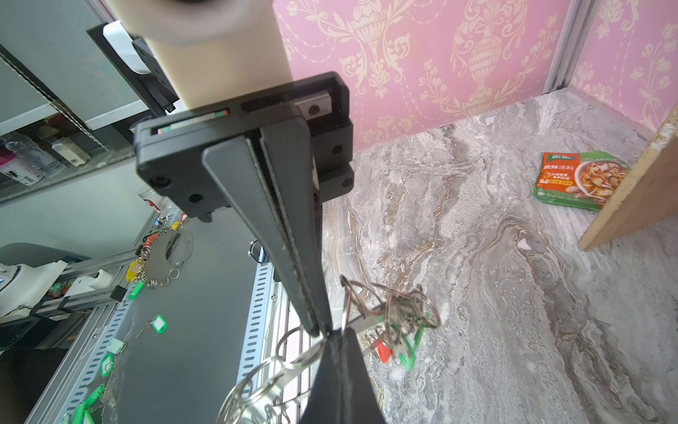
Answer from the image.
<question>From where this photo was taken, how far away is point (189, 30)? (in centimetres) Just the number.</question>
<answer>6.7</answer>
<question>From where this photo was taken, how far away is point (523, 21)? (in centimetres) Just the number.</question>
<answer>57.7</answer>
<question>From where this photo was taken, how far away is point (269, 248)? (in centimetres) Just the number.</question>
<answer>9.0</answer>
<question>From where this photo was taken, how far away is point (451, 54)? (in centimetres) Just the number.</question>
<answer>61.6</answer>
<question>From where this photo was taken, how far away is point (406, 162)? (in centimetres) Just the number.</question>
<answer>62.0</answer>
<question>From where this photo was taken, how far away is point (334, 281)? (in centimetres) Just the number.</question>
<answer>46.5</answer>
